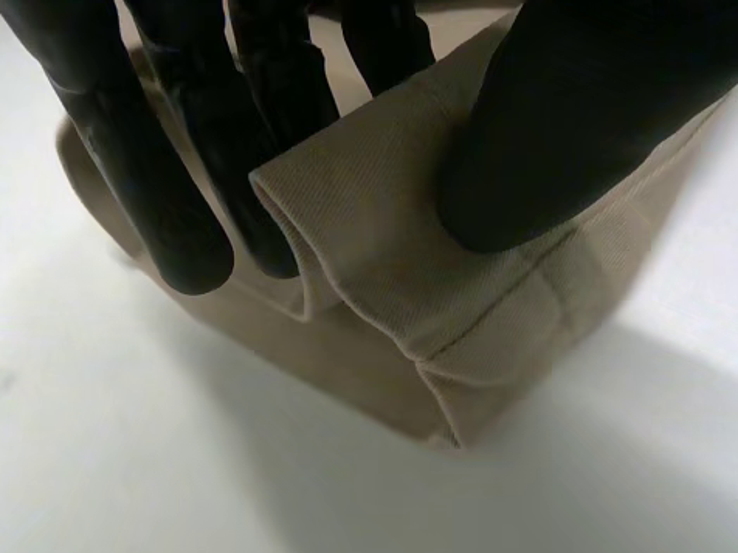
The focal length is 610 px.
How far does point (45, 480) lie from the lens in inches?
7.39

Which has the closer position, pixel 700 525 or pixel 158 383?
pixel 700 525

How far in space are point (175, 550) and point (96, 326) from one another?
0.10 metres

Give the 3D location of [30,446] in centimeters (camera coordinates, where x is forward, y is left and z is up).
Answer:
(19.6, 11.2, -5.6)

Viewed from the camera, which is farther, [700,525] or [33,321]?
[33,321]

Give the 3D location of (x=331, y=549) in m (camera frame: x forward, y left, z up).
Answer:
(0.166, 0.010, -0.075)

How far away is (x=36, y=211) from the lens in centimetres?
32.7

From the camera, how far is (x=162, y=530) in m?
0.17

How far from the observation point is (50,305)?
244 mm

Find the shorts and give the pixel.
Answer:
[400, 247]

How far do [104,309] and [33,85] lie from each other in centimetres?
32.5

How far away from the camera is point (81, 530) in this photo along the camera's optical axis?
17.7 cm

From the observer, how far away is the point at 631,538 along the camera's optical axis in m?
0.16

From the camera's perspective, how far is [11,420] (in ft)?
0.67

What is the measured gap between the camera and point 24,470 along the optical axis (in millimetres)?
191

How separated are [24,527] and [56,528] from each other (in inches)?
0.41
